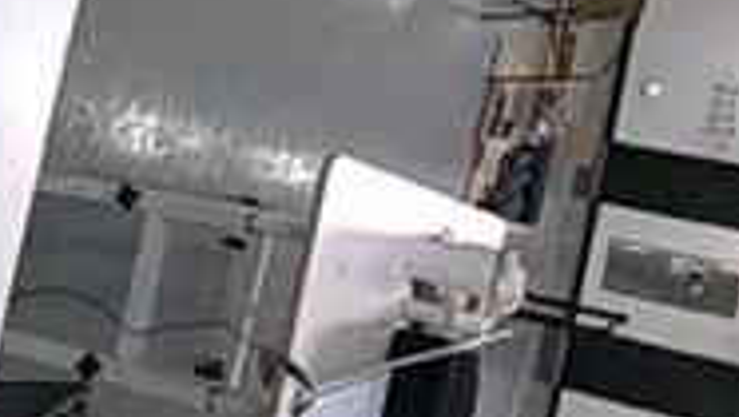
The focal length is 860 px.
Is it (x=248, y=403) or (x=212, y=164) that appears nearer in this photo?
(x=248, y=403)

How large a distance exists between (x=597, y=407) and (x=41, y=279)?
332.45 inches

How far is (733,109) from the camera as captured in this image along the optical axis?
8.444m

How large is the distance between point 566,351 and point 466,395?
8151mm

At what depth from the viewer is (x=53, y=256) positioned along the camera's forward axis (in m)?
1.715

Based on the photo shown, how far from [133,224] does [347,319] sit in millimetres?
807

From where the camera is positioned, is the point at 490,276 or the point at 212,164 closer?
the point at 490,276

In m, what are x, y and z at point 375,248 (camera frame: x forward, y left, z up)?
(1.379, -0.011, -0.061)

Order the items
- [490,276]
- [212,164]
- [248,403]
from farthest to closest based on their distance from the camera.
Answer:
1. [212,164]
2. [490,276]
3. [248,403]

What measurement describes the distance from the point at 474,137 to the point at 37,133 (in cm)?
411.8

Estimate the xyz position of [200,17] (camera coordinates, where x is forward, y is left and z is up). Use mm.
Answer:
(2047, 401, 459)

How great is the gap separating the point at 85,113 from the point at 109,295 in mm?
414

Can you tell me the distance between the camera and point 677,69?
861.4 cm

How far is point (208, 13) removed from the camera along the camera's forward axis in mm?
2078

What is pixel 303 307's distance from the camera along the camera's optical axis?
1.164 metres

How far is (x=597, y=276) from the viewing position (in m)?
9.173

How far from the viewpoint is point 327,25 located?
268.6 centimetres

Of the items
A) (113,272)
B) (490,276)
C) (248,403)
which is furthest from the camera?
(113,272)

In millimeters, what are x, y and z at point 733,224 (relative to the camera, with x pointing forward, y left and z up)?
(8643, -3713, -155)

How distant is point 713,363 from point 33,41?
9.273 m

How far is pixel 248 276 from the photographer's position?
2496 millimetres

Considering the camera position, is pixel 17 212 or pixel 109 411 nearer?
pixel 17 212

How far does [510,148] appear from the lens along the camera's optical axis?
5113 millimetres
